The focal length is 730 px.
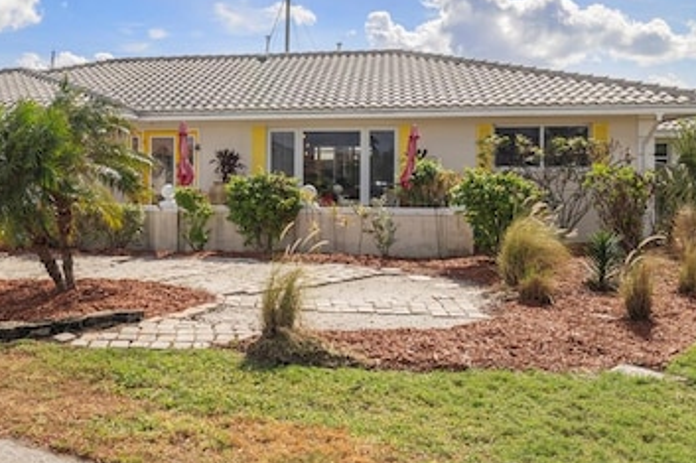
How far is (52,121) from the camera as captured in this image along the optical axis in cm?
731

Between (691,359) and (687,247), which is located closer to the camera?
(691,359)

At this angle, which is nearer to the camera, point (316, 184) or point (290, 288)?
point (290, 288)

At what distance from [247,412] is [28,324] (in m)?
3.17

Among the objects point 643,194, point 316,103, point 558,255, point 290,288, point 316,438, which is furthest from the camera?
point 316,103

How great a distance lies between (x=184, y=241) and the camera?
13.4 meters

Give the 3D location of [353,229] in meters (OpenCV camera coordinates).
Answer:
(0.07, -0.05, 13.21)

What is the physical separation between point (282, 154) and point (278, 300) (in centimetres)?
1158

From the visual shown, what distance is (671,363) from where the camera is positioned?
6.57 m

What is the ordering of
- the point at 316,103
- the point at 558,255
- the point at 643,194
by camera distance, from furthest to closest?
the point at 316,103
the point at 643,194
the point at 558,255

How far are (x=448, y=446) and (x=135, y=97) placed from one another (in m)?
15.9

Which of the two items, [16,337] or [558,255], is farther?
[558,255]

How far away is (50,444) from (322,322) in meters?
3.73

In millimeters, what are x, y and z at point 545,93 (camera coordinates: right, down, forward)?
(4321, -3104, 16910)

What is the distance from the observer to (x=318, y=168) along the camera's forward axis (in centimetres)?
1761

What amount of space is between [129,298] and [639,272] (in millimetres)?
5550

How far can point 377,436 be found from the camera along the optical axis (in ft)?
14.9

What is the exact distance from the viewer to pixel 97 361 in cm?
588

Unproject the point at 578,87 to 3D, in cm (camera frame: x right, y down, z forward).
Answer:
(514, -329, 1729)

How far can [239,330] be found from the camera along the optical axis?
23.6ft

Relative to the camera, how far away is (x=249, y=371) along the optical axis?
19.1 ft

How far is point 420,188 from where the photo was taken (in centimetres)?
1419

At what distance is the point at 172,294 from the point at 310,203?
525cm
